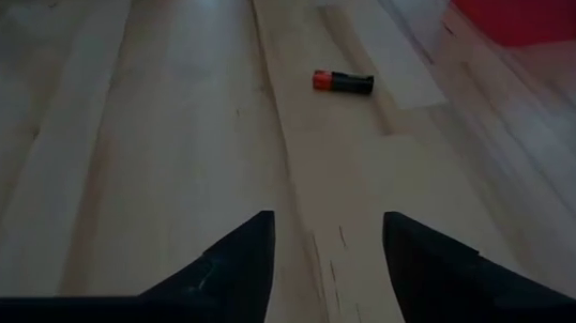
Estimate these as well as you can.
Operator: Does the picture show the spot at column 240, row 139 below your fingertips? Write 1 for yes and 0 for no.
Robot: 0
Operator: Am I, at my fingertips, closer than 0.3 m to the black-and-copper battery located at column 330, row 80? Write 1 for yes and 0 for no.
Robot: 1
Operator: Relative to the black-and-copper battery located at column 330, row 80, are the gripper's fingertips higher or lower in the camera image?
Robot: lower
